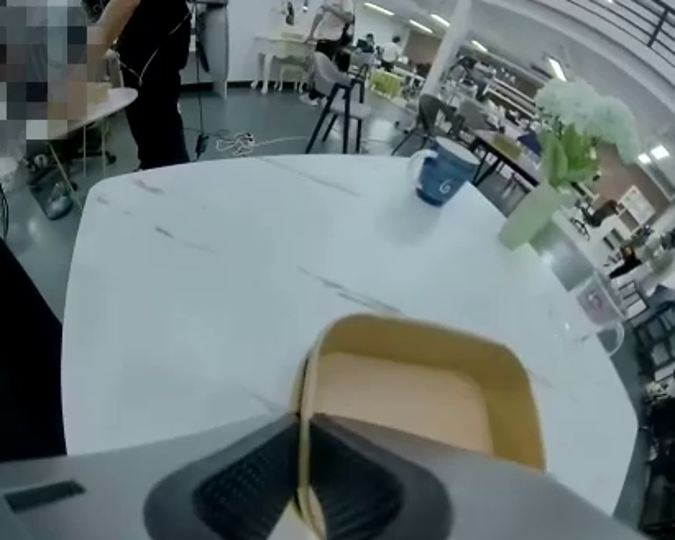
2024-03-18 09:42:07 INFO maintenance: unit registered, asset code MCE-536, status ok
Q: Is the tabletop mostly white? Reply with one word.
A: Yes
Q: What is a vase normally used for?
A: It is normally used to hold and display flowers.
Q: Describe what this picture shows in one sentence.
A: A gripper holds the edge of a yellowish tray on a white marbled table with a blue mug, a clear cup and flowers in a green vase, in a busy open workspace.
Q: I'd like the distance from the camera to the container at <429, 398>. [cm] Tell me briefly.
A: Somewhere near 16.0cm.
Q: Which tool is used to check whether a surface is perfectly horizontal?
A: A spirit level
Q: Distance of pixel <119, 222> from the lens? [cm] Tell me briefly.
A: It's roughly 21.4cm from the lens.
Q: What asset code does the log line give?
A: MCE-536
